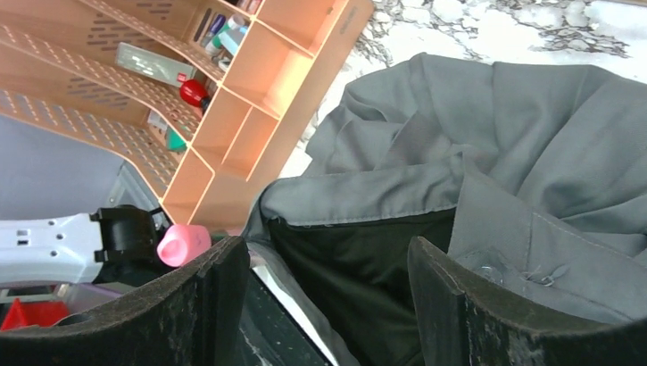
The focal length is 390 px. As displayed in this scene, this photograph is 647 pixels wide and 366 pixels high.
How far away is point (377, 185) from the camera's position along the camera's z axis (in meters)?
0.316

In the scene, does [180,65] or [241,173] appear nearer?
[241,173]

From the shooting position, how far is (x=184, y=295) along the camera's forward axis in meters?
0.090

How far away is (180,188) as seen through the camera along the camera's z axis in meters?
0.477

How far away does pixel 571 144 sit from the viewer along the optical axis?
26.3 centimetres

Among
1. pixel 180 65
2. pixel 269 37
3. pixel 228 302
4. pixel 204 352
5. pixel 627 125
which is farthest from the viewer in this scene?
pixel 180 65

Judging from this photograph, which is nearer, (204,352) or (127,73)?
(204,352)

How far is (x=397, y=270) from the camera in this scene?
295 mm

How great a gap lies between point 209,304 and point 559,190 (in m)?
0.248

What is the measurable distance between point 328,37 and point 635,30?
10.72 inches

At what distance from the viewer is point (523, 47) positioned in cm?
33.4

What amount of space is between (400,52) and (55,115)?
0.462 metres

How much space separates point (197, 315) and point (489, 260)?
14.7 centimetres

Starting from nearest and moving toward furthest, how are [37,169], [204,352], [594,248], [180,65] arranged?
[204,352] → [594,248] → [180,65] → [37,169]

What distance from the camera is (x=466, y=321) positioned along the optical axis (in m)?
0.077

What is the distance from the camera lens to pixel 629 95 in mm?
258

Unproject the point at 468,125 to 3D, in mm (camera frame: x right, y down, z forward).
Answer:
(129, -51, 340)

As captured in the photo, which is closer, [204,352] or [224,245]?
[204,352]

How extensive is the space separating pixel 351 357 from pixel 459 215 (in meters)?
0.131

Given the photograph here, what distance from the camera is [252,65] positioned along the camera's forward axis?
1.476 feet

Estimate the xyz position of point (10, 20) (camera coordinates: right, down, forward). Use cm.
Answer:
(-38.5, -20.0, 49.5)

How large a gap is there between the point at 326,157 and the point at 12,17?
1.419ft

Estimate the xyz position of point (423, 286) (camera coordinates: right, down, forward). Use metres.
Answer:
(0.031, 0.031, 0.116)
